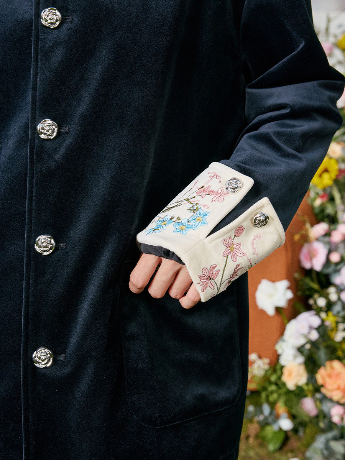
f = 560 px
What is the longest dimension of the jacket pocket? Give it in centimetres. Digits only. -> 19.7
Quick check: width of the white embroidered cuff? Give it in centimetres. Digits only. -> 15.4
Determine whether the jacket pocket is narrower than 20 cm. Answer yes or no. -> yes
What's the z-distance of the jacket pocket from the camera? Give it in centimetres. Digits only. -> 66.8
